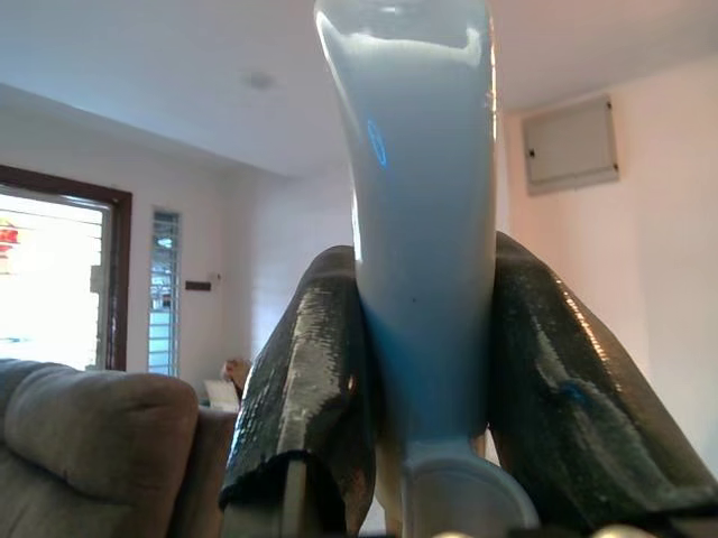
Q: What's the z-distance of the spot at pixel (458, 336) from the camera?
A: It's about 7 cm away.
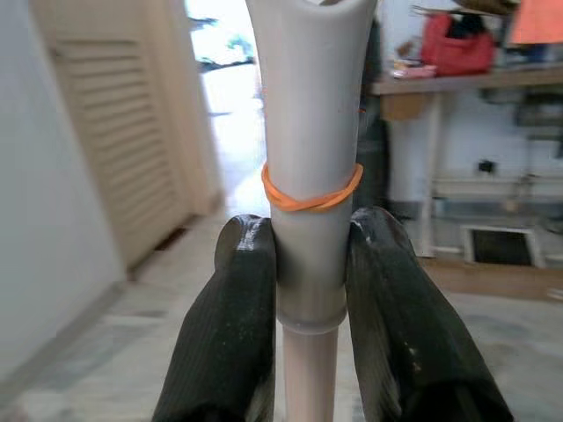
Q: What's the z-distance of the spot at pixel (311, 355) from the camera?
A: It's about 11 cm away.
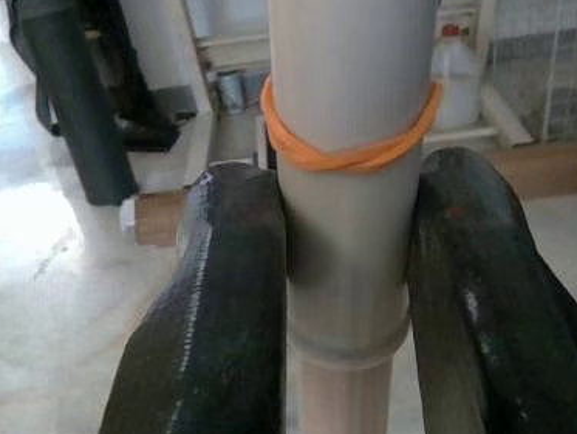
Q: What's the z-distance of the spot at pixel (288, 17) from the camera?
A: It's about 7 cm away.
